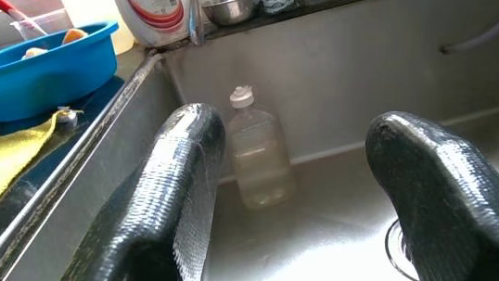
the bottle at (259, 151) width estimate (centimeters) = 7
